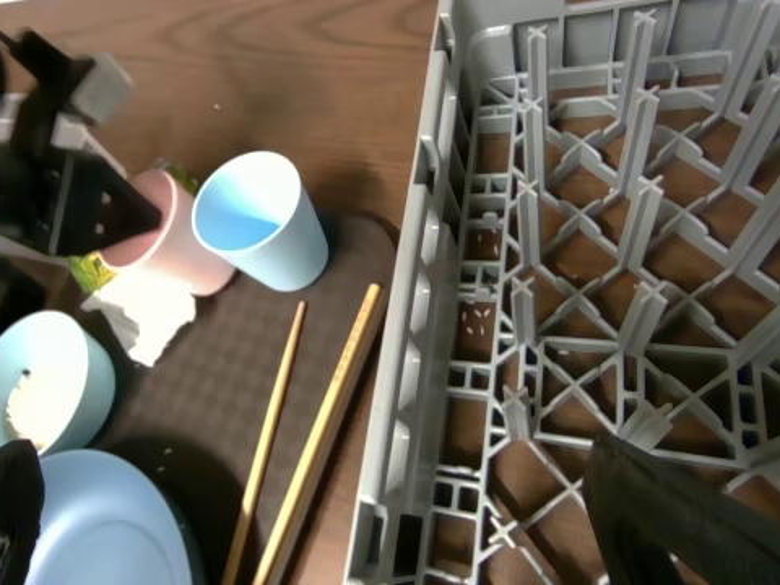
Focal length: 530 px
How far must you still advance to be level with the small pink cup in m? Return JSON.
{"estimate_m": 0.259}
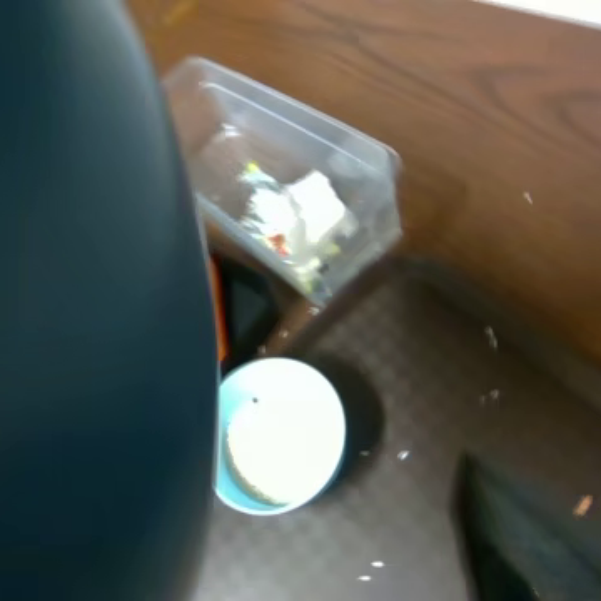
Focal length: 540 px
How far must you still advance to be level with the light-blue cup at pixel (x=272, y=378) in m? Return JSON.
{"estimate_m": 0.311}
